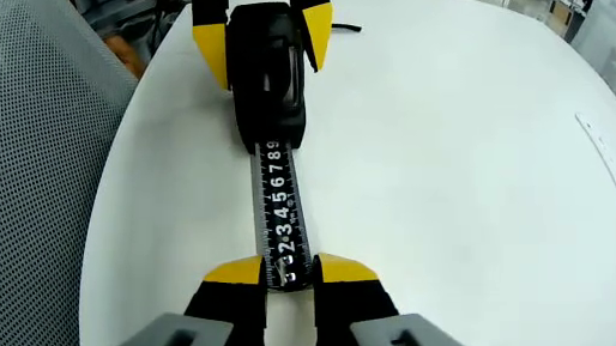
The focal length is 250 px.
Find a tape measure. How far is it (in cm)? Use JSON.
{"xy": [279, 218], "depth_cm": 13.1}
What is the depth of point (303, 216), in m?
0.133
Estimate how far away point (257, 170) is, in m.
0.155
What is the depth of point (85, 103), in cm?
18.3
